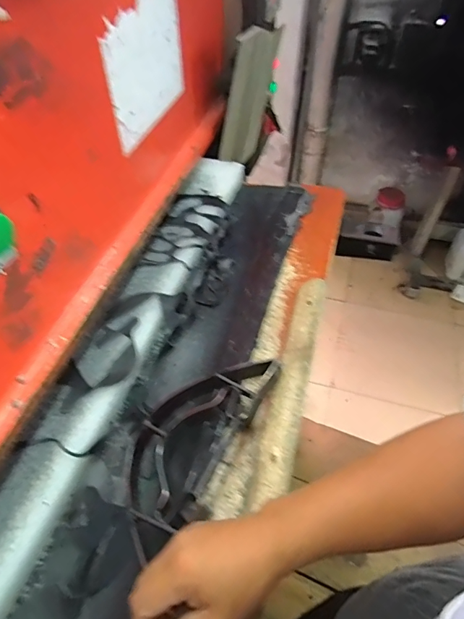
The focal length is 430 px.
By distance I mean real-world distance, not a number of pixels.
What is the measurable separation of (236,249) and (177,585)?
550 mm

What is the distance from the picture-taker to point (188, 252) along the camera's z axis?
27.63 inches

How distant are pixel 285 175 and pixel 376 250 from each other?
1.47m

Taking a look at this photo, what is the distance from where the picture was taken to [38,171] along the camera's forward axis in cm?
44.8

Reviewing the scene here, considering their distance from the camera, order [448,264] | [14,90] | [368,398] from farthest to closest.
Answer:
[448,264]
[368,398]
[14,90]

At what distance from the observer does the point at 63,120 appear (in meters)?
0.47

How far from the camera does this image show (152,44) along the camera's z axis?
62.0 cm

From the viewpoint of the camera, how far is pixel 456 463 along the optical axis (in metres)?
0.33

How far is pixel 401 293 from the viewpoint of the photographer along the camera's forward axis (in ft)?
6.73

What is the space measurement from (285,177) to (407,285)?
0.81 m

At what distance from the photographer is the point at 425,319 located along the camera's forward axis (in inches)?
79.08

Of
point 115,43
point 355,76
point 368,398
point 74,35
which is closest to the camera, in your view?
point 74,35

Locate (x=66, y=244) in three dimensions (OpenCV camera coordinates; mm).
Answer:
(-198, -77, 512)

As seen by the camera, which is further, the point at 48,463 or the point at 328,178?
the point at 328,178

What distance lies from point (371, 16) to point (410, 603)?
193.9cm

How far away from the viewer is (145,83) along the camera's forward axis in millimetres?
631

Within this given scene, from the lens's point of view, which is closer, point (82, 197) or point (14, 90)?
point (14, 90)

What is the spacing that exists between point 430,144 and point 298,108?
0.66 metres

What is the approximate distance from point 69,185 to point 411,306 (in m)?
1.85

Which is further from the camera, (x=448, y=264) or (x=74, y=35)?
(x=448, y=264)

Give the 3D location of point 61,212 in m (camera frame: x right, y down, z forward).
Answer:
(-0.197, -0.112, 0.493)

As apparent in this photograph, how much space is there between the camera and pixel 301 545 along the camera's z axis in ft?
1.09

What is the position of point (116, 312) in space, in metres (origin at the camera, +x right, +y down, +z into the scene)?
(-0.168, 0.005, 0.624)
